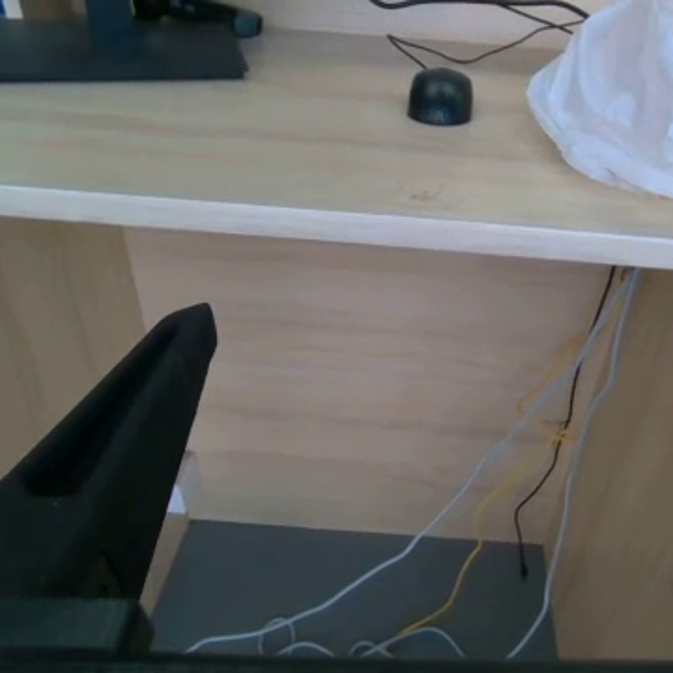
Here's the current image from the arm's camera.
Operator: Tell me if the mouse would slide into a 2cm opening without touching the sides. Answer yes or no.
Robot: no
